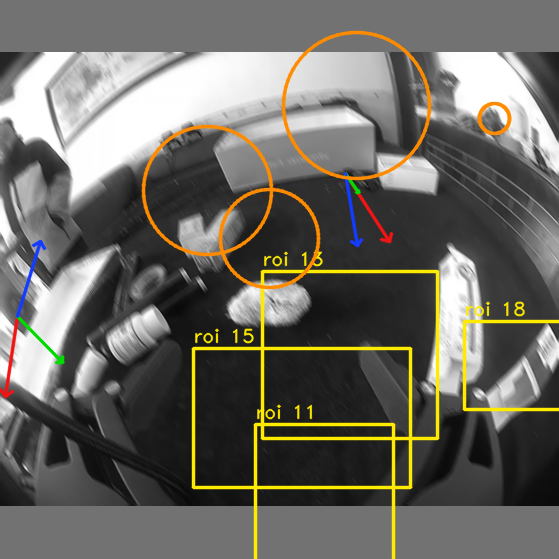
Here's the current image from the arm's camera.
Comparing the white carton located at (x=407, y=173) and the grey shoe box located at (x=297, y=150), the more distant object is the grey shoe box.
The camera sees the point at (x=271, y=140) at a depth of 307 millimetres.
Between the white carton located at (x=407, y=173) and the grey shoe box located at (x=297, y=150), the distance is 191 millimetres.
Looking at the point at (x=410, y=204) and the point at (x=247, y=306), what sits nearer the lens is the point at (x=247, y=306).
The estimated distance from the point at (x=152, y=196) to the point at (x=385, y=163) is 672 millimetres.
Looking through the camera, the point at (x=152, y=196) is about 605 millimetres away.
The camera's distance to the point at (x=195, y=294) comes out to 218 millimetres.
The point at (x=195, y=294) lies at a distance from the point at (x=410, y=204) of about 313 millimetres.
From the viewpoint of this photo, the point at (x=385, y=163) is 268 millimetres away.
